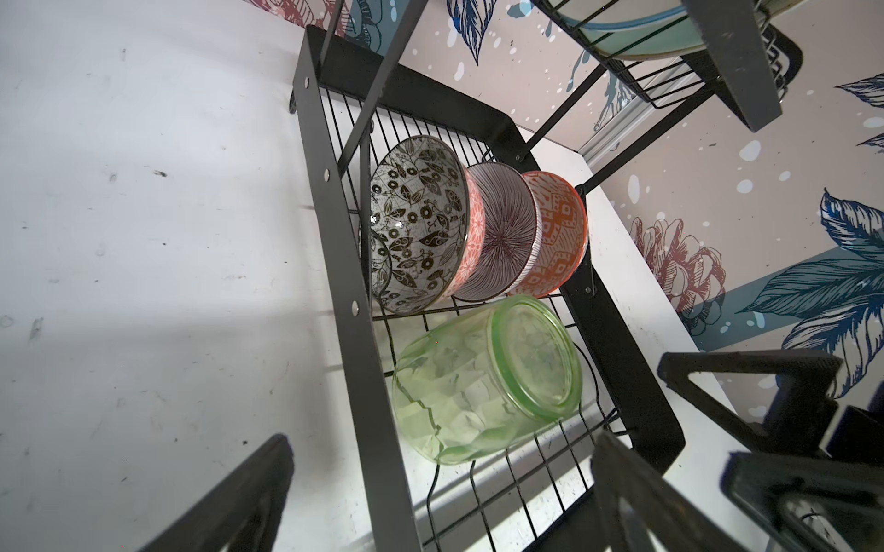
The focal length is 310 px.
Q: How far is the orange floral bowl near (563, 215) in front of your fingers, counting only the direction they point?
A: approximately 8.4 inches
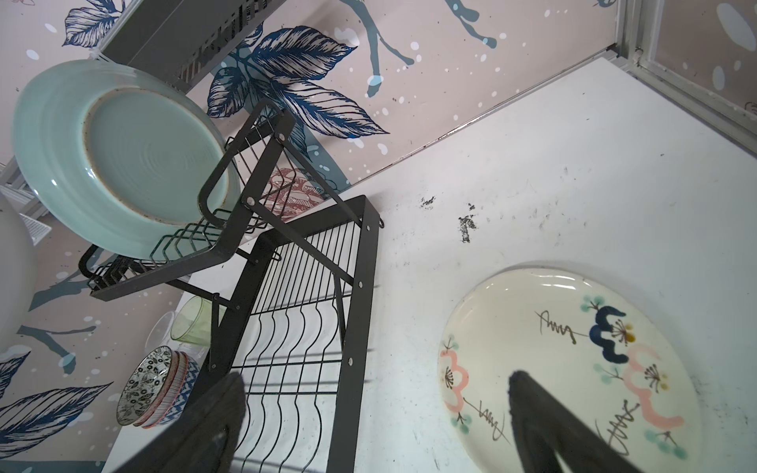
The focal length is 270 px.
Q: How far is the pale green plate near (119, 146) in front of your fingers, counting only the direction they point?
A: approximately 7.7 inches
